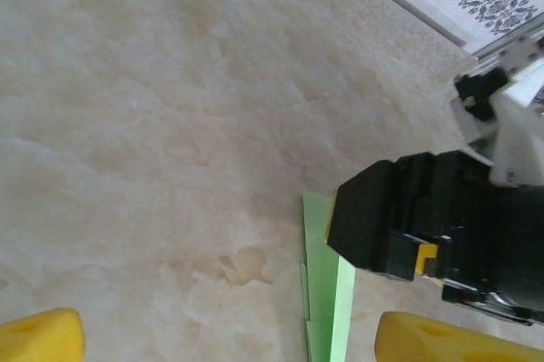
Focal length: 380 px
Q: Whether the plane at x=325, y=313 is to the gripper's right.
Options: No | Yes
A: Yes
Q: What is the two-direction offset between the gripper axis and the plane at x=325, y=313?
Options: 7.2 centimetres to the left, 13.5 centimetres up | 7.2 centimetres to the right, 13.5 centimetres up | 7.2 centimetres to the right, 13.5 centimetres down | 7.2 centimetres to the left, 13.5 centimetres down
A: 7.2 centimetres to the right, 13.5 centimetres down
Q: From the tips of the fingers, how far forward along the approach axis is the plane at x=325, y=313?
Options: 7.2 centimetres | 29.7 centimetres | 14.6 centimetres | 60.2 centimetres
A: 14.6 centimetres
